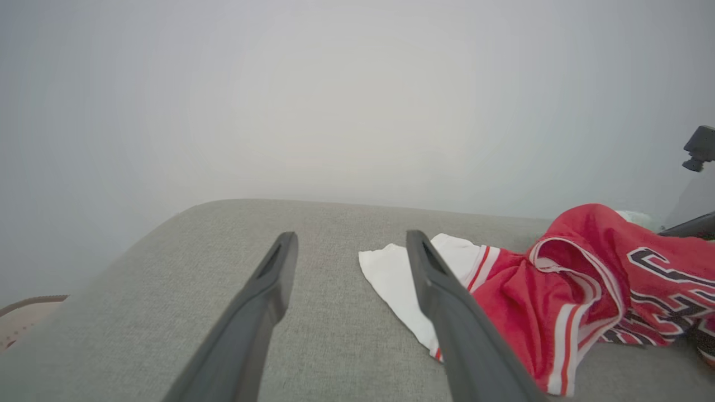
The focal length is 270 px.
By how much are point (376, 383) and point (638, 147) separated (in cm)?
65.2

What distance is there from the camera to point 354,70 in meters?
0.467

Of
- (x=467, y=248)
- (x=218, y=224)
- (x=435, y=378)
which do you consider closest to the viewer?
(x=435, y=378)

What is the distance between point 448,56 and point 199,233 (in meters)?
0.471

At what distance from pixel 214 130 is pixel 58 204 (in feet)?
1.506

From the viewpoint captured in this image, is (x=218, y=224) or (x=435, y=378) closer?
(x=435, y=378)

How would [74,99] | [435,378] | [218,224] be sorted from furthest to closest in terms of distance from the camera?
1. [74,99]
2. [218,224]
3. [435,378]

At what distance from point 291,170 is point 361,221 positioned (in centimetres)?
24.1

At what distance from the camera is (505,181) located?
1.784ft

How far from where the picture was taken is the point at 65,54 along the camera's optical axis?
18.58 inches

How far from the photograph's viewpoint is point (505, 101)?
478mm

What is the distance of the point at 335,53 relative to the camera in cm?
45.7

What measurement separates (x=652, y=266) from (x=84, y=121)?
0.864 metres

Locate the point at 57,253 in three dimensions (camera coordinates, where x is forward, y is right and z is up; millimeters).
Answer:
(637, -727, -150)

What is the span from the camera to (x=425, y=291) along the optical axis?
0.264 feet

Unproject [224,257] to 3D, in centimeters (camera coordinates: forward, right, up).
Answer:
(32.4, -15.5, -7.7)

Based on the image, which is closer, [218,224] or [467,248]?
[467,248]

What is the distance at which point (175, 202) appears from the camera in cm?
60.9

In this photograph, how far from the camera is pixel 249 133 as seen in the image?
0.533 metres

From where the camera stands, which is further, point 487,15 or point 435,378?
point 487,15

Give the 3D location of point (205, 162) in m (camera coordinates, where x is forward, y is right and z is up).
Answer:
(0.566, -0.308, 0.062)

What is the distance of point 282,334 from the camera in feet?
0.753

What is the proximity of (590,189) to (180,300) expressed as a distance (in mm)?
716
